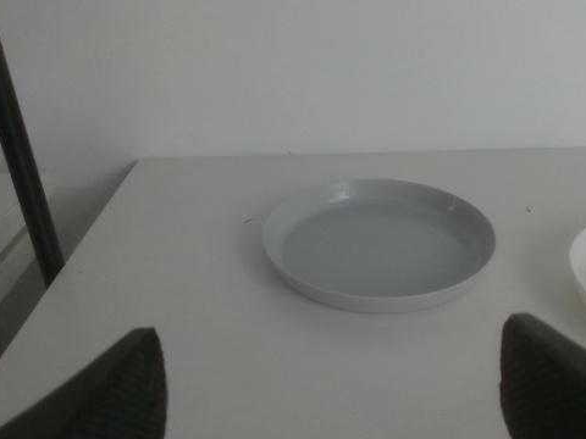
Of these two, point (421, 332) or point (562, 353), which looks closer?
point (562, 353)

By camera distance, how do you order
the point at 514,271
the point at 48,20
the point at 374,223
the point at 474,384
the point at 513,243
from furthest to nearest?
the point at 48,20 > the point at 374,223 > the point at 513,243 > the point at 514,271 > the point at 474,384

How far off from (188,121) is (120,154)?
9.5 cm

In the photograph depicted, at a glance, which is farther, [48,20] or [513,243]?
[48,20]

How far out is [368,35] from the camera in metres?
0.577

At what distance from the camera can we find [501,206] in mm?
518

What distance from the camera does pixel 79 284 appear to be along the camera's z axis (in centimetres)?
43.9

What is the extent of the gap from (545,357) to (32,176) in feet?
1.384

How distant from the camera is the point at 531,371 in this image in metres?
0.100

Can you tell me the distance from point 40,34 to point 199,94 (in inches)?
6.76

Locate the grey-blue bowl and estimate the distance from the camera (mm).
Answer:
(377, 244), 468 mm

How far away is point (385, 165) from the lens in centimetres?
61.6

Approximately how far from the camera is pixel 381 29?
0.573 m

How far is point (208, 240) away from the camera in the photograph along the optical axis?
0.487 m

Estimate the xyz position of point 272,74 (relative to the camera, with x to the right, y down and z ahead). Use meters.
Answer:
(-0.022, -0.158, 0.606)

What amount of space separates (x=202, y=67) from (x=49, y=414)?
56.2 cm

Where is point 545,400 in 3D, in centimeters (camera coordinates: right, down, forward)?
(4.5, 3.2, 9.5)

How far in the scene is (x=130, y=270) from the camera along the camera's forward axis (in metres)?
0.454

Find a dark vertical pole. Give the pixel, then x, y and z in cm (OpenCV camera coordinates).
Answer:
(15, 140), at (-20.0, -5.7, 41.4)
